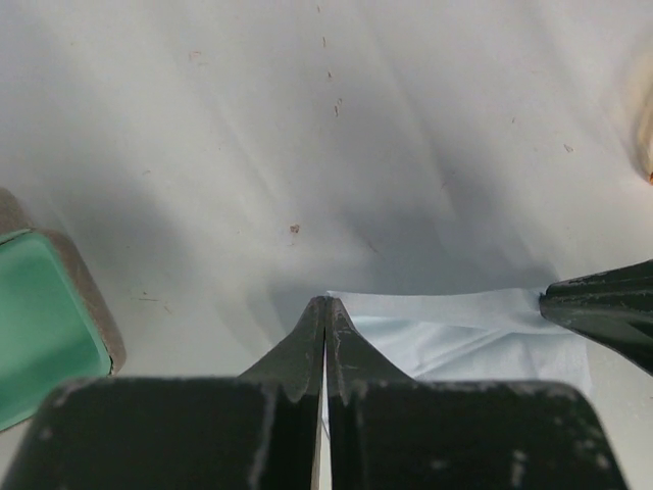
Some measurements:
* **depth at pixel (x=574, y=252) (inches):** 7.9
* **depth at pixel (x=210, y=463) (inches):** 1.2
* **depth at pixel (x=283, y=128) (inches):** 7.0
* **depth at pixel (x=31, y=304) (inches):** 6.3
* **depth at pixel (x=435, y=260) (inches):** 7.5
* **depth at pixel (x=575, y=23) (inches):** 7.8
